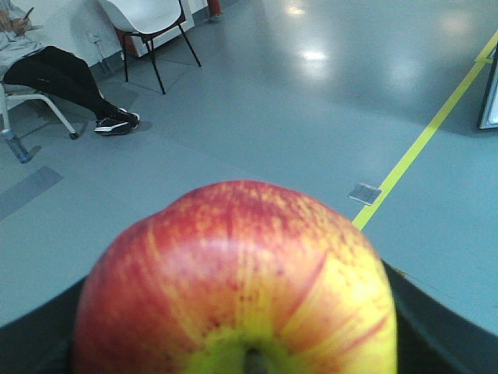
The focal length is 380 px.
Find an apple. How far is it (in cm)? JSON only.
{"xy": [246, 278], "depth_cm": 7.4}
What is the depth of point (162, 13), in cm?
290.6
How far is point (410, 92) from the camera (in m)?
2.38
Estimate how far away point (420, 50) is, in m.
2.77
